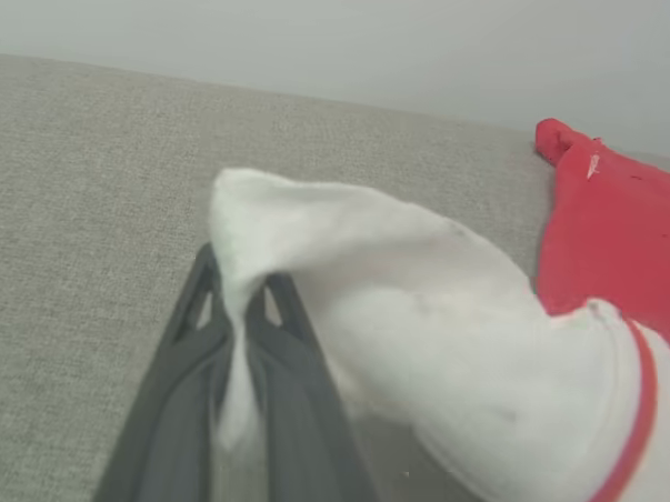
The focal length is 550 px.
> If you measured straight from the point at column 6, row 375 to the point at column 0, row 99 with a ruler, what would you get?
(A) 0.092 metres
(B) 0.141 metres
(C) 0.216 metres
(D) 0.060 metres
(C) 0.216 metres
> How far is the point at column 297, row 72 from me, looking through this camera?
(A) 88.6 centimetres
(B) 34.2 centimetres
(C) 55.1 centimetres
(C) 55.1 centimetres
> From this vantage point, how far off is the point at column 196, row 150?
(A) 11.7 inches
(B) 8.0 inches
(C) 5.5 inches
(A) 11.7 inches
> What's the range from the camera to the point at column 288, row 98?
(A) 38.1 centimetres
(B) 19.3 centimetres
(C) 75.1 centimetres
(A) 38.1 centimetres
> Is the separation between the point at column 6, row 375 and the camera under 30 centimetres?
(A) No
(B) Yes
(B) Yes
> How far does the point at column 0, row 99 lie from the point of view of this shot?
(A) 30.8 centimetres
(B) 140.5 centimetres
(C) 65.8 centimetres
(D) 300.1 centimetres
(A) 30.8 centimetres
